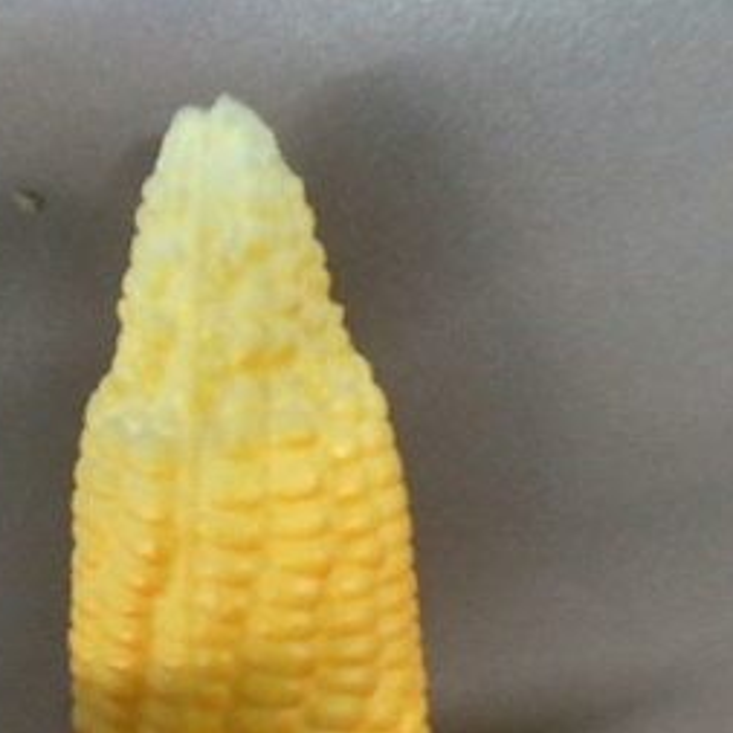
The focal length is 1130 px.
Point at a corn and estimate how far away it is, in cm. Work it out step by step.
Location: (239, 633)
Edges: (71, 634), (418, 622)
Size in pixels = sqrt((418 - 71)**2 + (634 - 622)**2) = 347 px
Actual size ~ 4.1 cm
Depth = focal length * actual size / size in pixels = 1130 * 4.1 / 347 = 13.4 cm
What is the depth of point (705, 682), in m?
0.171
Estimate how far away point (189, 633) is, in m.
0.124
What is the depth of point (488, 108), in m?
0.144
